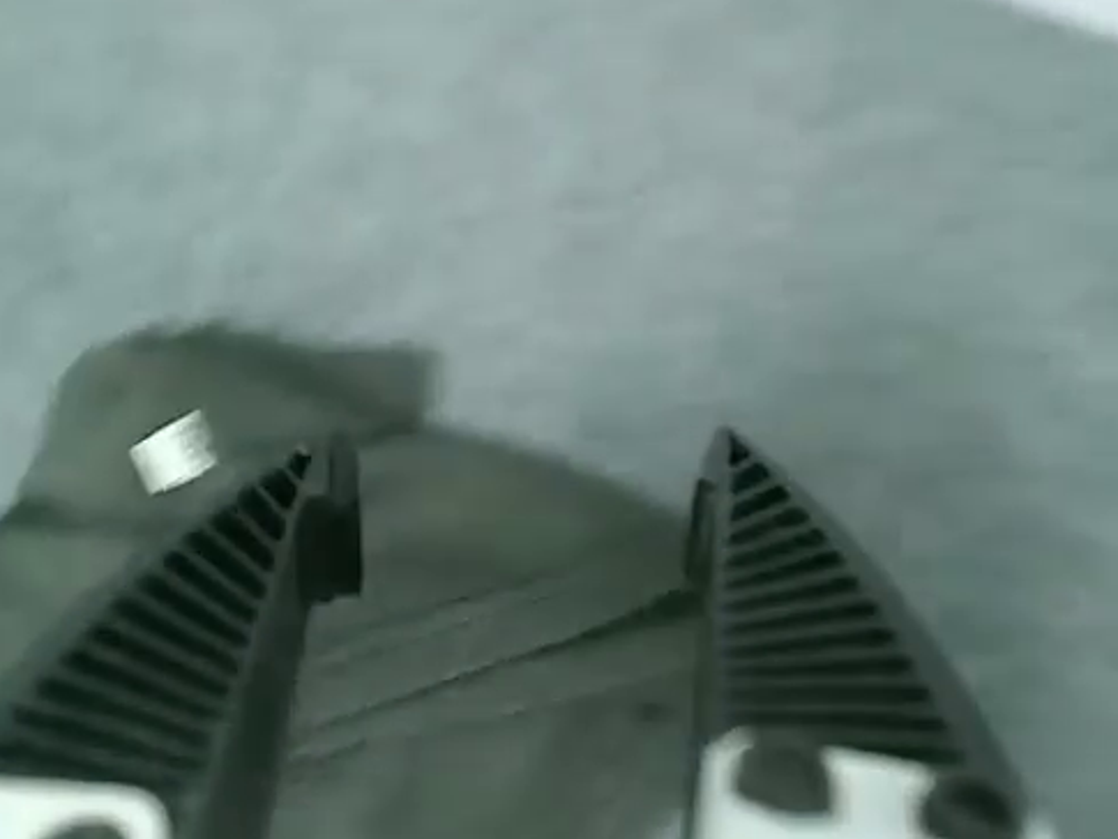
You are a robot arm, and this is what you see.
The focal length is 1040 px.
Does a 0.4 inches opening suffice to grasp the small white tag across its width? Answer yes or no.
No

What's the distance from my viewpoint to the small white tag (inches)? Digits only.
11.9

